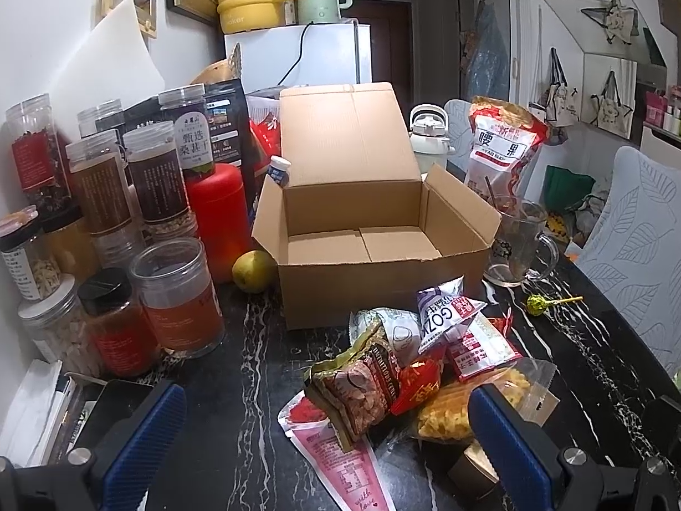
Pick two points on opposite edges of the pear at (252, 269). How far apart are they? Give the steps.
Real size ≈ 5.3 cm
Endpoints: (242, 255), (267, 288)
Apparent size = √((267 - 242)² + (288 - 255)²) = 41 px
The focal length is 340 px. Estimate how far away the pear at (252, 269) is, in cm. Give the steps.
Distance = focal length × real size / apparent size = 340 × 5.3 / 41 = 44.0 cm
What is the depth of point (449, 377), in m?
0.278
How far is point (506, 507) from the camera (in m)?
0.197
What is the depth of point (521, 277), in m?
0.413
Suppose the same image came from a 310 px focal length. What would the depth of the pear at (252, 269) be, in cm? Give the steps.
Distance = focal length × real size / apparent size = 310 × 5.3 / 41 = 40.1 cm
